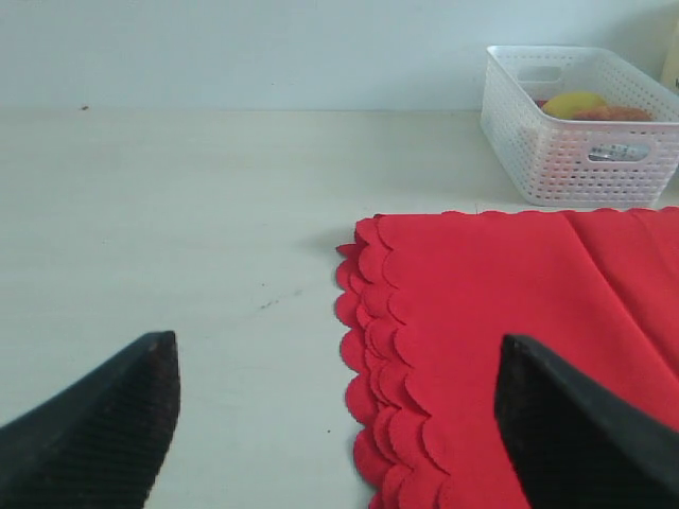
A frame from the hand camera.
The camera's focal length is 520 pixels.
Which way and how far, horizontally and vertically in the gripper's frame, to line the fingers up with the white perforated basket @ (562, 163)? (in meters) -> 0.195 m right, then 0.034 m down
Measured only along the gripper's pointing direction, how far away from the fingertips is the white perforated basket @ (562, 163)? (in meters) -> 0.349 m
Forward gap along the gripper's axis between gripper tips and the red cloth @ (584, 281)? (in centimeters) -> 24.8 cm
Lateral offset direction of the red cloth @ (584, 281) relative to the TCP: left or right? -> Right
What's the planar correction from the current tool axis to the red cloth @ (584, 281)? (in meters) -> 0.179 m right, then 0.098 m down
